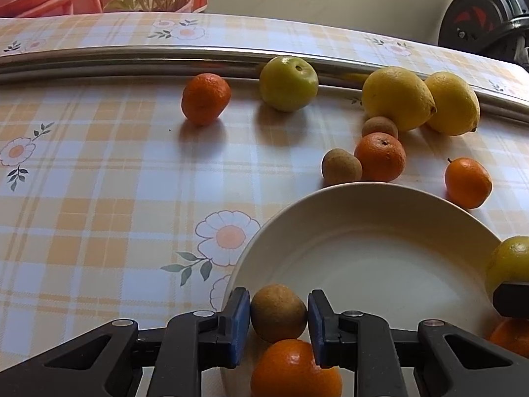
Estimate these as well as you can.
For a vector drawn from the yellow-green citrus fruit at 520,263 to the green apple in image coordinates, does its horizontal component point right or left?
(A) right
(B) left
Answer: (B)
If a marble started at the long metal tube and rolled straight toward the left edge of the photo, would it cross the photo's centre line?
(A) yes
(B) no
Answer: (B)
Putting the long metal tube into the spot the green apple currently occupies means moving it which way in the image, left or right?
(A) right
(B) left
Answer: (A)
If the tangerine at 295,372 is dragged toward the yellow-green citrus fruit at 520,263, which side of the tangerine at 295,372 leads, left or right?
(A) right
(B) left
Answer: (A)
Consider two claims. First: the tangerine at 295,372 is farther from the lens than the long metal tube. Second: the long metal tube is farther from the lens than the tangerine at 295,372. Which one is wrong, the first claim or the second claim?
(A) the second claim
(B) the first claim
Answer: (B)
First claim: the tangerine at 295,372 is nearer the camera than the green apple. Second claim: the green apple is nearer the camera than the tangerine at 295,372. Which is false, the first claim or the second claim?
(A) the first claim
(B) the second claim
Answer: (B)
